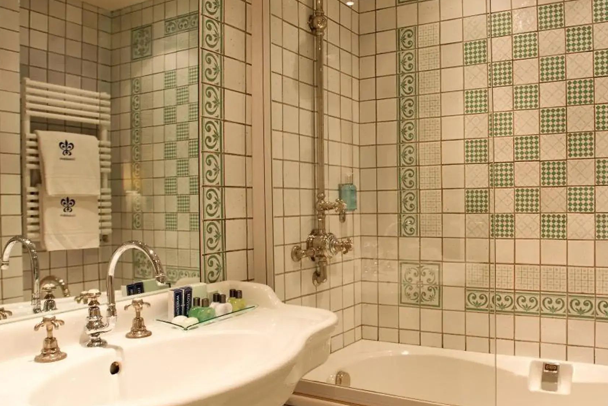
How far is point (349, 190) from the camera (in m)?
2.129
